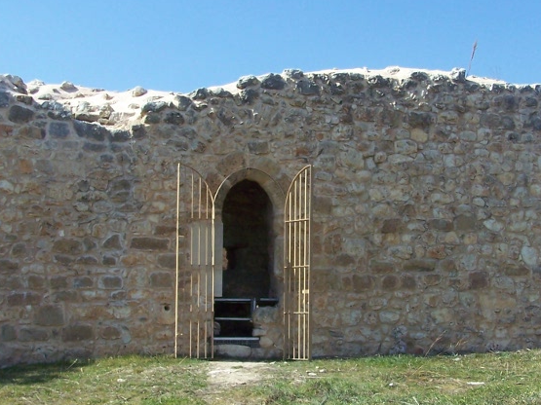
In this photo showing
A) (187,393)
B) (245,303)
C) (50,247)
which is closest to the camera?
(187,393)

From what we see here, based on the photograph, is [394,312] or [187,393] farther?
[394,312]

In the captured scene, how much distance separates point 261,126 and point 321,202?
1.14m

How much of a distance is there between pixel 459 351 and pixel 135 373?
4017 mm

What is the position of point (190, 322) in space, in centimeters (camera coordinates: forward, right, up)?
(867, -90, -135)

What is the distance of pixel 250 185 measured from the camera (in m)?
11.0

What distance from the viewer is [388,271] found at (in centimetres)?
928

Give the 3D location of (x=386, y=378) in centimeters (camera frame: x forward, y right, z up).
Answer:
(735, 110, -167)

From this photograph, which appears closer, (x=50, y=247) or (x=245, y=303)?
(x=50, y=247)

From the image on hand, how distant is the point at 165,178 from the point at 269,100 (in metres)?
1.56

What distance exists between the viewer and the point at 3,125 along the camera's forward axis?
853cm

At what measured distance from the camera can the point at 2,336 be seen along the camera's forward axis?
8.32m

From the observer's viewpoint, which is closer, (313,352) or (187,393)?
(187,393)

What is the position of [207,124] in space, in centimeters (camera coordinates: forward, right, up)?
(903, -74, 92)

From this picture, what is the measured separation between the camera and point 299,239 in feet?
29.5

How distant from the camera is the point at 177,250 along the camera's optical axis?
866 cm

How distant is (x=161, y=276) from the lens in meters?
8.77

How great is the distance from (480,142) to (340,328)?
2956 mm

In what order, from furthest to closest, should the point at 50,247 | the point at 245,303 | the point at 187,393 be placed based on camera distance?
the point at 245,303 > the point at 50,247 > the point at 187,393

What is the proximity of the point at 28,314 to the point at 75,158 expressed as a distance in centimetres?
181

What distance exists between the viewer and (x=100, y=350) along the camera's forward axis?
8550 mm

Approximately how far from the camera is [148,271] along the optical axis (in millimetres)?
8739

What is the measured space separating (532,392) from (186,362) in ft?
12.2
